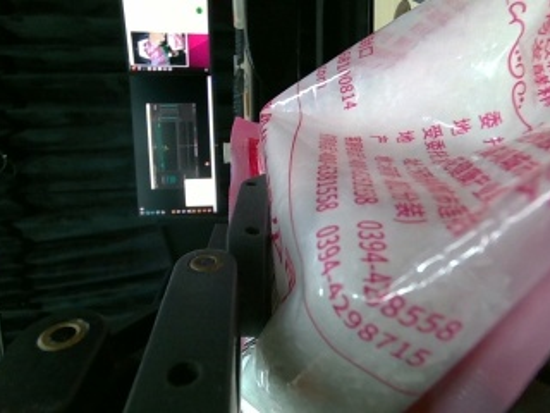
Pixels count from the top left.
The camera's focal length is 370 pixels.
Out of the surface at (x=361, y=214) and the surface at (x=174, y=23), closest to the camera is the surface at (x=361, y=214).
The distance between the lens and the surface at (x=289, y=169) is 10.5 cm.
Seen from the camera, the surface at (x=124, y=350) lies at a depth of 7.3 cm.
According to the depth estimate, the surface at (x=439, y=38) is 12.5 cm from the camera.
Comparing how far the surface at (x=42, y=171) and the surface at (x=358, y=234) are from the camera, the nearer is the surface at (x=358, y=234).
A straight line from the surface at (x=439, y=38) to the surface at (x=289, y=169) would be 7.3 cm long.
